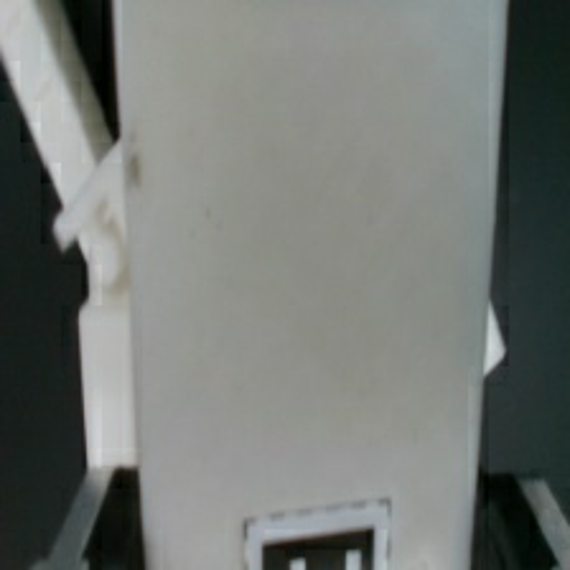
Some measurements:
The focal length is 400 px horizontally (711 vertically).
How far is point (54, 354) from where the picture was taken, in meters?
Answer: 0.234 m
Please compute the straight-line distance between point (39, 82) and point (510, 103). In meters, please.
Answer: 0.248 m
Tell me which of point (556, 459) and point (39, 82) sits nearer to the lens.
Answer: Point (39, 82)
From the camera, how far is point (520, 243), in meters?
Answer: 0.242 m
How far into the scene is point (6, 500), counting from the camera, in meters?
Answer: 0.247 m
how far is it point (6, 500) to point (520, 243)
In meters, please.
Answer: 0.325 m
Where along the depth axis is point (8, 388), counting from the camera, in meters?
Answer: 0.236 m
